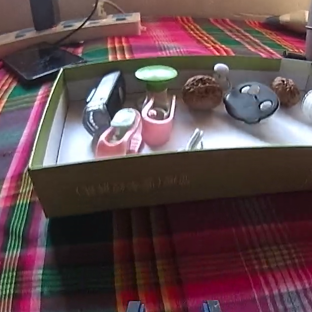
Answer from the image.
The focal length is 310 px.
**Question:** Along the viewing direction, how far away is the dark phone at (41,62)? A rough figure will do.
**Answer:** about 36 centimetres

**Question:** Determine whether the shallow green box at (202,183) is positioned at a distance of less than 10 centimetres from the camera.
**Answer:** no

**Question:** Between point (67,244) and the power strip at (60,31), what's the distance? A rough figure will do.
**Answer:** about 40 centimetres

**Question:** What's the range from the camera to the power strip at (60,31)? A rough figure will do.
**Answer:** about 44 centimetres

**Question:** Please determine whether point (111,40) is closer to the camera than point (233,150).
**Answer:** no

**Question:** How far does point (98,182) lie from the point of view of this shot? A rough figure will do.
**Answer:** about 15 centimetres

